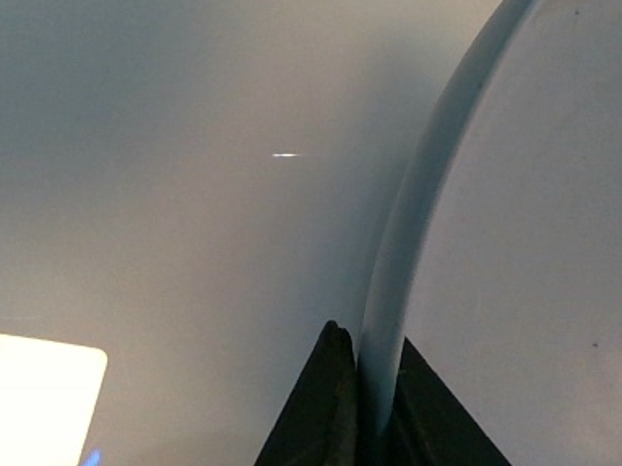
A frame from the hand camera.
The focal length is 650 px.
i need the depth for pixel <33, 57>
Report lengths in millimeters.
Roughly 321 millimetres

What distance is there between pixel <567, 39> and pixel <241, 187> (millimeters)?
Roughly 287 millimetres

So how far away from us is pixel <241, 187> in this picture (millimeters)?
Roughly 396 millimetres

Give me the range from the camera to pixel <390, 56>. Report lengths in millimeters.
Roughly 467 millimetres

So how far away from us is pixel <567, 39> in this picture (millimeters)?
Roughly 124 millimetres

